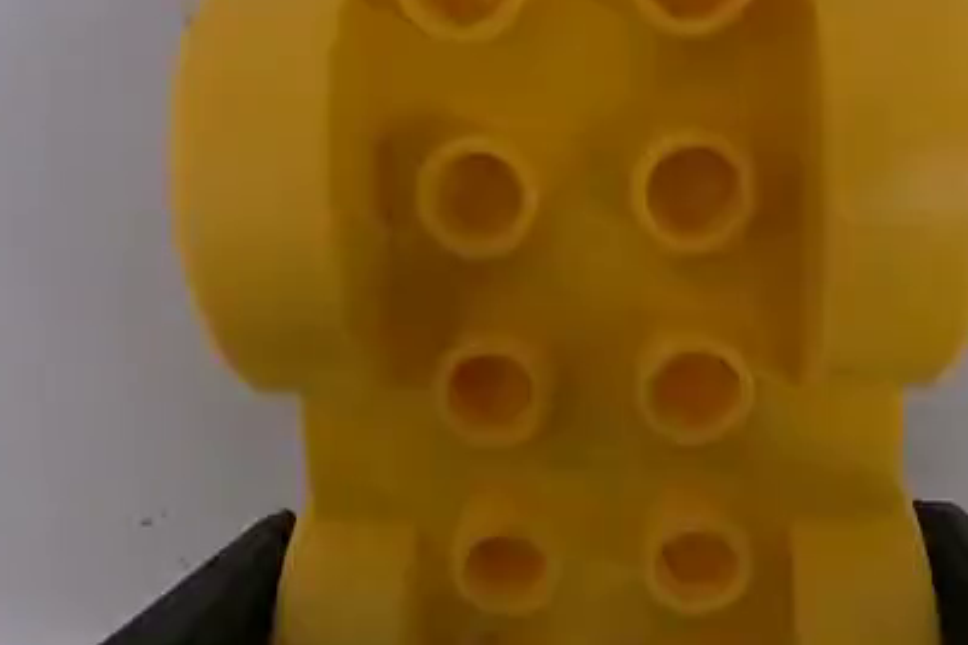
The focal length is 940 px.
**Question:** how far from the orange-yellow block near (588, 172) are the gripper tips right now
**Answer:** 4.5 cm in a straight line.

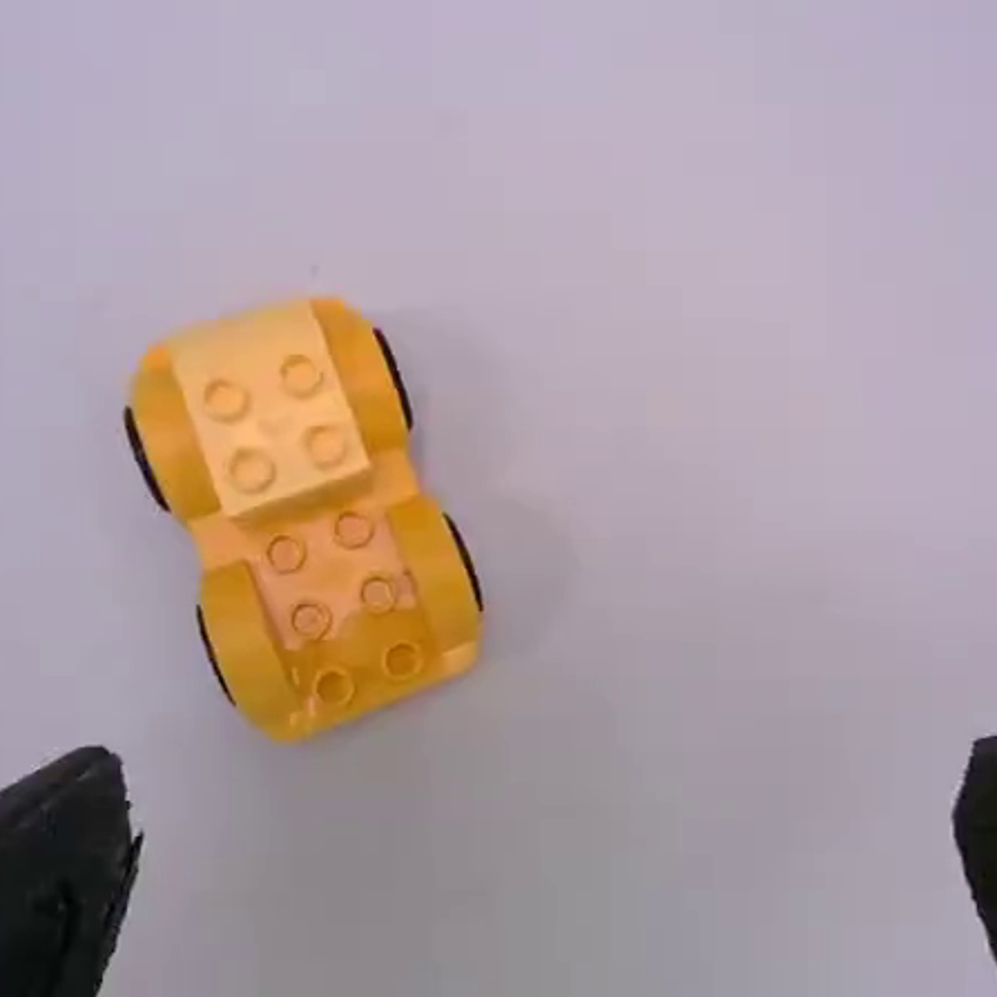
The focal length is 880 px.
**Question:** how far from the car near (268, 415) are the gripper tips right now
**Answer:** 11.5 cm in a straight line.

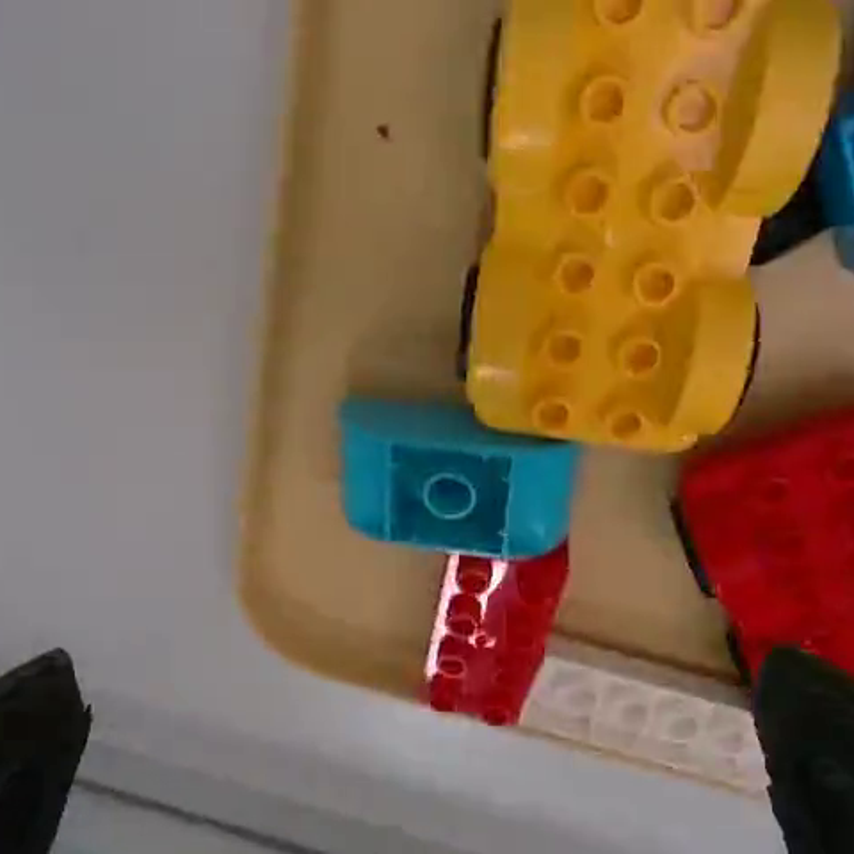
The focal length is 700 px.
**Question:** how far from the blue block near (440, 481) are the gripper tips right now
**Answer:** 8.6 cm in a straight line.

